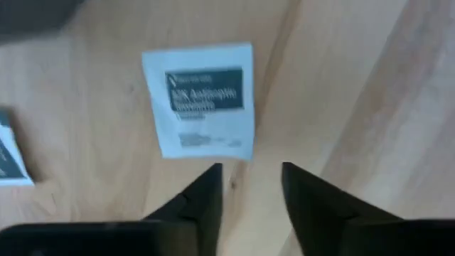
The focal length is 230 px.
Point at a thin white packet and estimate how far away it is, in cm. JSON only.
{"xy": [197, 77], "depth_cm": 10.9}
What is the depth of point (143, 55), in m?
0.11
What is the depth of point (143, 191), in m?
0.14
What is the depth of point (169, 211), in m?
0.06
